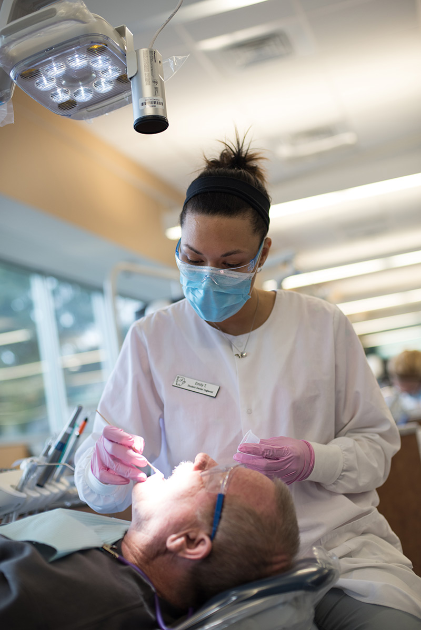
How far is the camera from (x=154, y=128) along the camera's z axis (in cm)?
121

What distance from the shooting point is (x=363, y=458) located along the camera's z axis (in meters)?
1.39

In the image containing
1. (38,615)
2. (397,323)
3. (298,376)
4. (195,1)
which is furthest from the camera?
(397,323)

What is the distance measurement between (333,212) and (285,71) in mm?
2471

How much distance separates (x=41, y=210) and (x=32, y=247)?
2.97 ft

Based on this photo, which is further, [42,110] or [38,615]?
[42,110]

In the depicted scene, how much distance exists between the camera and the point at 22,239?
3.99m

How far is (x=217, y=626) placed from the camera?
862mm

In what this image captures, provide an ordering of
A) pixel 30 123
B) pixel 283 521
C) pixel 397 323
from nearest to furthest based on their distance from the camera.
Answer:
pixel 283 521
pixel 30 123
pixel 397 323

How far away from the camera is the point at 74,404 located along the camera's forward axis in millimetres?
4949

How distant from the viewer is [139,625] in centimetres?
95

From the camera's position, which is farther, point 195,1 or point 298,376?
point 195,1

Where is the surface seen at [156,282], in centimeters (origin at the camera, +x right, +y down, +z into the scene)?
(-55, -33, 544)

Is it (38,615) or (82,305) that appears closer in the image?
(38,615)

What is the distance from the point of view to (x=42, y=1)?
4.17 feet

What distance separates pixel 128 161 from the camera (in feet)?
14.5

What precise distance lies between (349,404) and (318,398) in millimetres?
101

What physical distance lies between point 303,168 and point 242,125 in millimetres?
1046

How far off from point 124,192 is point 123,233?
396 mm

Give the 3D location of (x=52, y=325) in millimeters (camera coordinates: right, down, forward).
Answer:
(-1376, 94, 4699)

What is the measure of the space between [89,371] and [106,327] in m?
0.54

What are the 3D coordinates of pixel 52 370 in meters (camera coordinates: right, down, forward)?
(-1.38, 0.48, 4.70)

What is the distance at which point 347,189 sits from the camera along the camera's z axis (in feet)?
13.5
